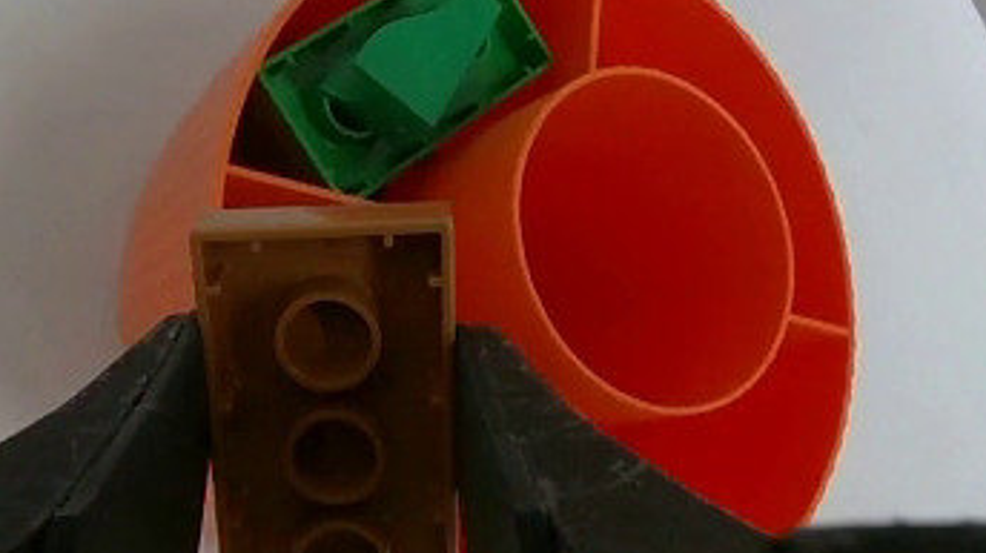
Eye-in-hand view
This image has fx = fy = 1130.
Question: Compared with the brown brick at 328,436, does the green brick at 408,73 have more room between it and the photo's top edge?
A. no
B. yes
Answer: A.

Question: If the orange bowl at 709,35 were slid straight up to the top edge of the photo, would it still be in the left half?
A. no
B. yes
Answer: A.

Question: Does the right side of the frame lie nearer to the brown brick at 328,436 than the left side does?
A. yes
B. no
Answer: B.

